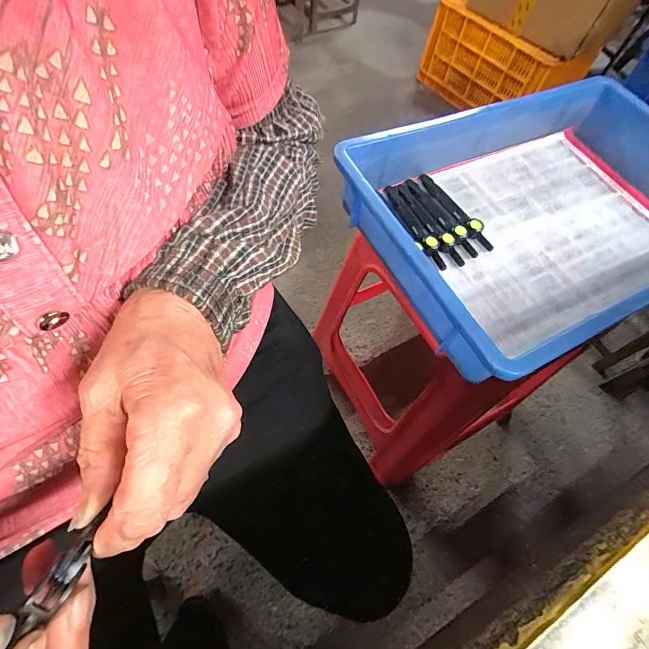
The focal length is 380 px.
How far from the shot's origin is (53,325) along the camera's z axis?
167 millimetres

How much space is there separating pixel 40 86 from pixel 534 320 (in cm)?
42.4

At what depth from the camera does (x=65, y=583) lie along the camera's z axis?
0.140m

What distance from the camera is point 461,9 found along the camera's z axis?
1.467 meters

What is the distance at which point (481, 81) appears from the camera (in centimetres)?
145.0

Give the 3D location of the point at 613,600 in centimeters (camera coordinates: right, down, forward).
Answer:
(10.5, 10.1, 13.8)

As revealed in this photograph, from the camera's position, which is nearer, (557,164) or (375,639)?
(557,164)

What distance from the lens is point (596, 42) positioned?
4.407ft

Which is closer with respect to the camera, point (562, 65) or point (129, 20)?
point (129, 20)

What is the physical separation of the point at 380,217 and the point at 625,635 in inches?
12.39

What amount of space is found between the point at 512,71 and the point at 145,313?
1705mm

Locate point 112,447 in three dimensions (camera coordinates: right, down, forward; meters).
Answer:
(-0.090, 0.052, 0.160)

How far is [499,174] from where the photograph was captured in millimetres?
521

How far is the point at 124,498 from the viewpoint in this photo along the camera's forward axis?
0.136 m

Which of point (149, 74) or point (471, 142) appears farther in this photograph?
point (471, 142)

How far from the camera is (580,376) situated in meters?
0.909

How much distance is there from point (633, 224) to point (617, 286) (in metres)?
0.139

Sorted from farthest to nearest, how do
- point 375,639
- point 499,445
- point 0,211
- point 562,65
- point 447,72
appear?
point 447,72
point 562,65
point 499,445
point 375,639
point 0,211

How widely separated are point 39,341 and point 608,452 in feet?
3.395

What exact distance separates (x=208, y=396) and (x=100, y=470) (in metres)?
0.056

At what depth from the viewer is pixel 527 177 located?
1.734ft

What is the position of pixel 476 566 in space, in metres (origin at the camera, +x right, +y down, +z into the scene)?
(0.276, 0.441, 0.687)

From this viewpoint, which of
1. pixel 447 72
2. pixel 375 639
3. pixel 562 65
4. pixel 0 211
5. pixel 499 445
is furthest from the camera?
pixel 447 72
